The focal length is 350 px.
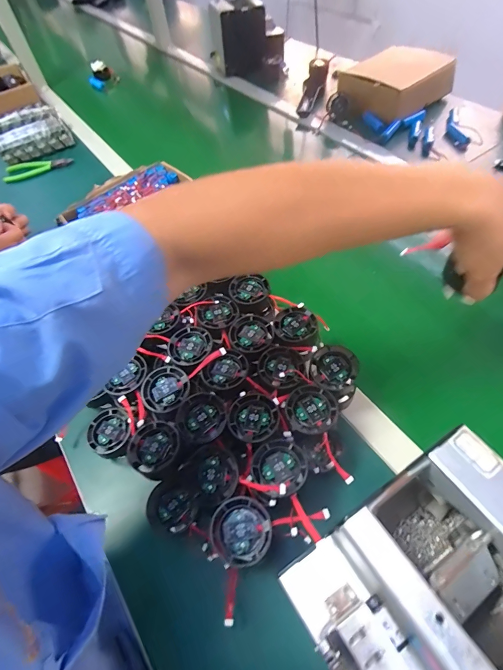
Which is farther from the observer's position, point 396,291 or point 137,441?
point 396,291

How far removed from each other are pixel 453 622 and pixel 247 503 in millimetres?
164

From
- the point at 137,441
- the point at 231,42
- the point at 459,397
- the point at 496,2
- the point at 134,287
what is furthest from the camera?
the point at 496,2

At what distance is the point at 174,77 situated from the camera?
48.95 inches

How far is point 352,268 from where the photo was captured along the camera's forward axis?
65.7 centimetres

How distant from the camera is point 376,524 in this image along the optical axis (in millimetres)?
240

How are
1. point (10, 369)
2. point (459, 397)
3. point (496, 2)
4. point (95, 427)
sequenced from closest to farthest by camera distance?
point (10, 369) → point (95, 427) → point (459, 397) → point (496, 2)

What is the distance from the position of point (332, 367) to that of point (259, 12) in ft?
3.174

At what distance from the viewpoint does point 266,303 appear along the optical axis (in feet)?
1.482

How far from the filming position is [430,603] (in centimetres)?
21.3

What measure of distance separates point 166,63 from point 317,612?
5.045 ft

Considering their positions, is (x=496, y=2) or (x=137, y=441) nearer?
(x=137, y=441)

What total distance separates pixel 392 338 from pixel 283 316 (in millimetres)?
367

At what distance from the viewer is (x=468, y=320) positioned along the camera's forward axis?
2.154 ft

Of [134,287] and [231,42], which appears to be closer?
[134,287]

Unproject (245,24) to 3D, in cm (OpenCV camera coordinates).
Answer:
(-1.5, -78.5, 88.9)

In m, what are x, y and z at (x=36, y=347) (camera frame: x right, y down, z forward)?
(-0.108, 0.006, 0.177)

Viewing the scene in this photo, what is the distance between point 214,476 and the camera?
0.330 meters

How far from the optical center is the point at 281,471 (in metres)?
0.329

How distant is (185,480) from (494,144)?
2.908 ft

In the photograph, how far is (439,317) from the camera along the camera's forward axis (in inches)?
26.41

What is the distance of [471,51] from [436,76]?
121.1 cm

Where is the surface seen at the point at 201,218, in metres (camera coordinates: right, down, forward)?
(-0.032, -0.074, 0.226)
